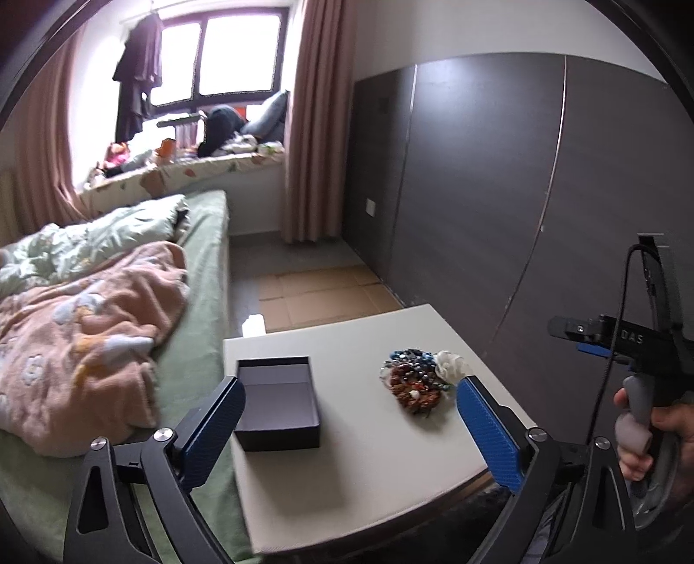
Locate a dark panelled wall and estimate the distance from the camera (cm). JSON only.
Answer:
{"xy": [498, 195], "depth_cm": 69.3}

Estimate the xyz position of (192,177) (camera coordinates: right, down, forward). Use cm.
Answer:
(-99.7, -79.1, 135.2)

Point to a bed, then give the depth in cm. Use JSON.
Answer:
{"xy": [190, 347], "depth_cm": 42.3}

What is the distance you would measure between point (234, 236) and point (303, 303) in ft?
2.74

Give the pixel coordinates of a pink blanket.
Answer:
(87,329)

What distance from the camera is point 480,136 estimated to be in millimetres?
686

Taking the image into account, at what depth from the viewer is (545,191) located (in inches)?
21.09

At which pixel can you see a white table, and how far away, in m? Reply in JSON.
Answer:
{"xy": [369, 455], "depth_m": 0.306}

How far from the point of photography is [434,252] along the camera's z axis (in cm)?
104.6

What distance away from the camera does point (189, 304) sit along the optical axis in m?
0.52

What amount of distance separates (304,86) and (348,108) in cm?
34.8

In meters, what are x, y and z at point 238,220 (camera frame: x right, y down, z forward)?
(-0.756, -0.555, 1.663)

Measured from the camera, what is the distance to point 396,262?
1.34 metres

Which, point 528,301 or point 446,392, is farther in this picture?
point 528,301

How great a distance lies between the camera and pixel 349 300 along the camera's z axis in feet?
4.46

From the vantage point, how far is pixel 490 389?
1.293 feet

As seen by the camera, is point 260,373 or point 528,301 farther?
point 528,301

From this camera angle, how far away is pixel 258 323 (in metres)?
1.16

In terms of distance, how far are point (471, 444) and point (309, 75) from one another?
1.78 m

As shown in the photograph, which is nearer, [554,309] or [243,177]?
[554,309]

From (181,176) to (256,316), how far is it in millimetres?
1081
